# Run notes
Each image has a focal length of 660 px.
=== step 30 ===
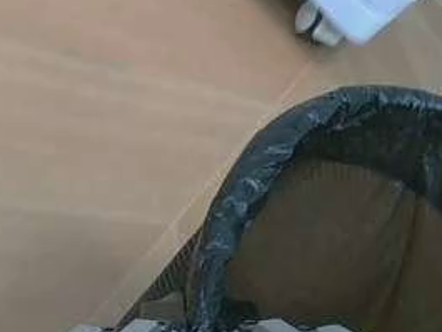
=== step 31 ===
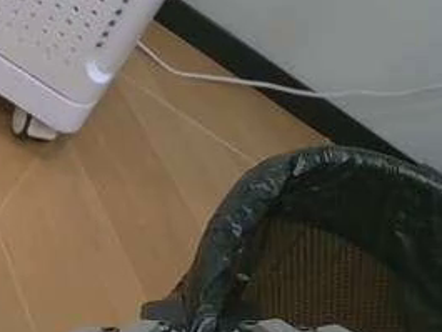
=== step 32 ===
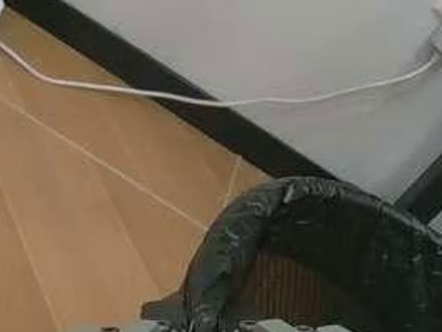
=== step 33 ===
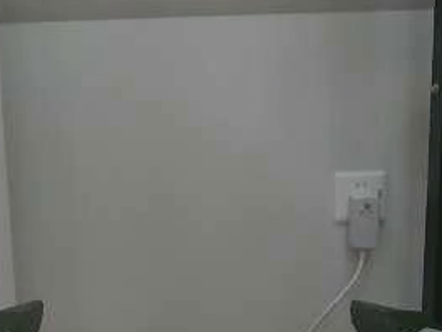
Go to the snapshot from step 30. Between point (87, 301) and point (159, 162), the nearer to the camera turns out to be point (87, 301).
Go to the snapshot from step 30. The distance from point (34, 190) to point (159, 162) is 12.0cm.
